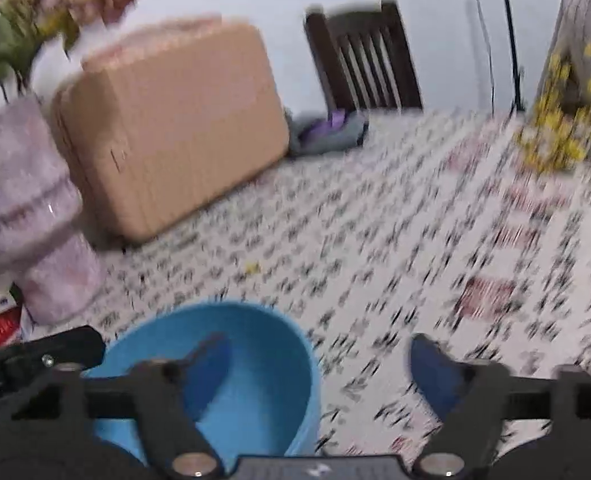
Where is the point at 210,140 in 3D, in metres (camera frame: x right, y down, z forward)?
(-0.117, -0.136, 0.560)

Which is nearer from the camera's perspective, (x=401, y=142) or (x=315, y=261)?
(x=315, y=261)

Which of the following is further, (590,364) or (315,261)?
(315,261)

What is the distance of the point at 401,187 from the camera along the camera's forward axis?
50.5cm

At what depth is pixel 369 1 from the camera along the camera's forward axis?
1.084 meters

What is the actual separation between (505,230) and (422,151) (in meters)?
0.252

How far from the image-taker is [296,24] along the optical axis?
35.09 inches

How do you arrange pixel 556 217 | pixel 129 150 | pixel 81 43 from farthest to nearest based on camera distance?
pixel 81 43
pixel 129 150
pixel 556 217

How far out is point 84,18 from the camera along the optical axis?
318 millimetres

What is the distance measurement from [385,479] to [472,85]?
2.024 meters

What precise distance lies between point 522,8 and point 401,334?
68.16 inches

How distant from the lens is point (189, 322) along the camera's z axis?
26.9cm

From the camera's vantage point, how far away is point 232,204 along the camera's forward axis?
0.590 m

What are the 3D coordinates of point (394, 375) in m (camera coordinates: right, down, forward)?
(0.066, 0.091, 0.268)

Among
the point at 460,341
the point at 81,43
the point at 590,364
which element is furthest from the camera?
the point at 81,43

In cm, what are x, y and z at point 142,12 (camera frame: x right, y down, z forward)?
(-27.1, -39.3, 61.9)

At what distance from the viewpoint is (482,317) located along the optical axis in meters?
0.289

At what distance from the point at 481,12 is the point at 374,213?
5.136 feet

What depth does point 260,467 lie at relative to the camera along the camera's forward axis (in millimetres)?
55

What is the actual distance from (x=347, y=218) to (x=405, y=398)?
0.845 feet

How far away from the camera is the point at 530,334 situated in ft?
0.855

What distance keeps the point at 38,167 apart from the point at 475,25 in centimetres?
182.7

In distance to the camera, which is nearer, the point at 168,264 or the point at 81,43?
the point at 168,264
